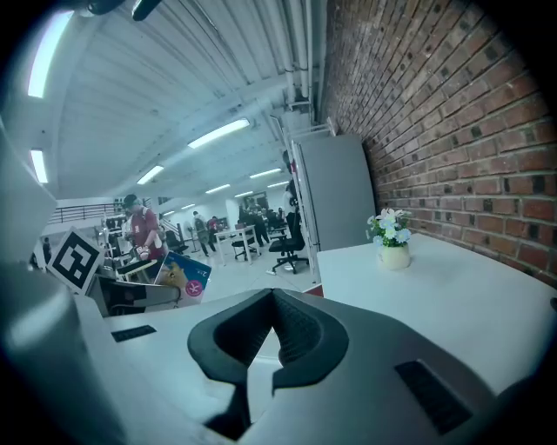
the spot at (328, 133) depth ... 142.4 cm.
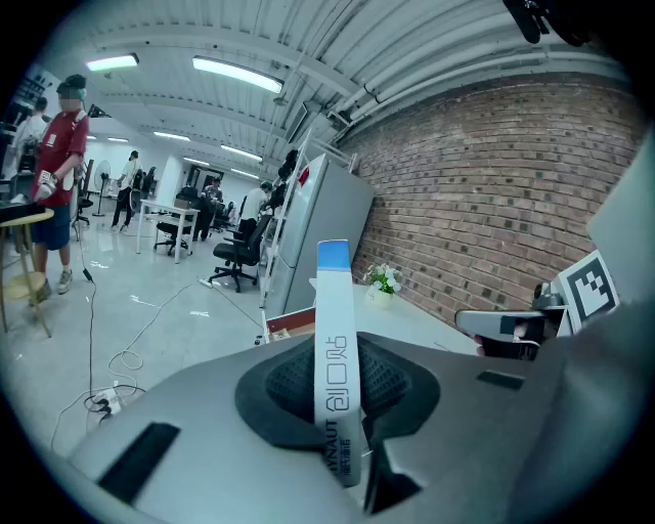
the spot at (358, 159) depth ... 168.5 cm.
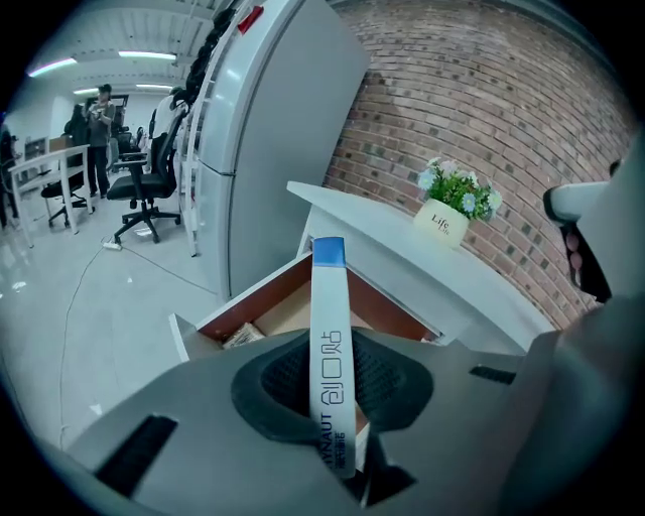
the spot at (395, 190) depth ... 65.0 cm.
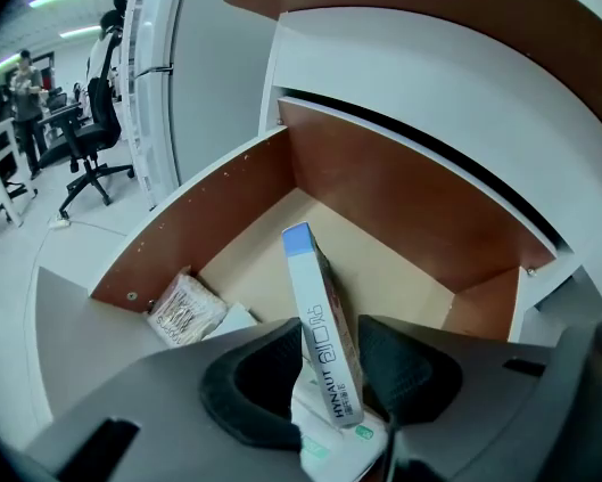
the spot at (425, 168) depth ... 10.2 cm.
